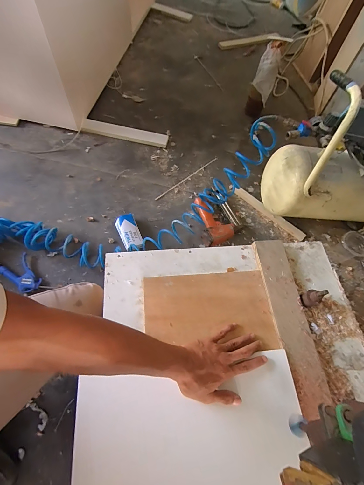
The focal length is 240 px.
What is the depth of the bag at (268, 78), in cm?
100.8
